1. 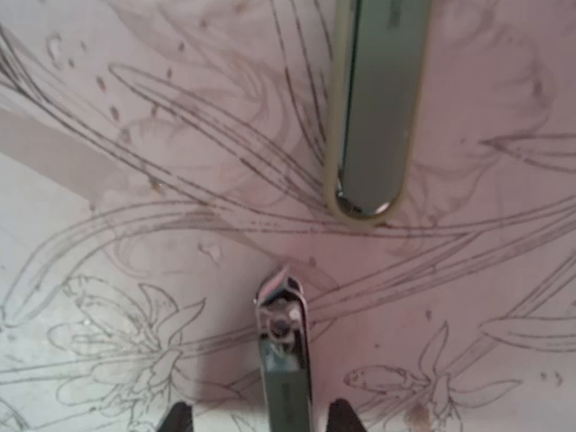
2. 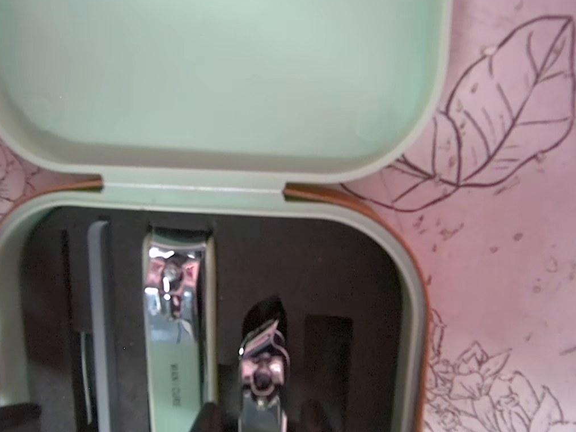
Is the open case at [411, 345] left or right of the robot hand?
right
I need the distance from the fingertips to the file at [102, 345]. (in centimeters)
4.6
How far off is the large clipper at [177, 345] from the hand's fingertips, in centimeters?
2.8
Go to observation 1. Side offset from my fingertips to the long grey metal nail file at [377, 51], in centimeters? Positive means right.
+2.3
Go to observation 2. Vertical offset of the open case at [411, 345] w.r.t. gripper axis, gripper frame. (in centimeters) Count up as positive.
+1.8
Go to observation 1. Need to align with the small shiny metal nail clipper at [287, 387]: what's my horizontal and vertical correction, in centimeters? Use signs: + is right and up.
+0.6, +1.1
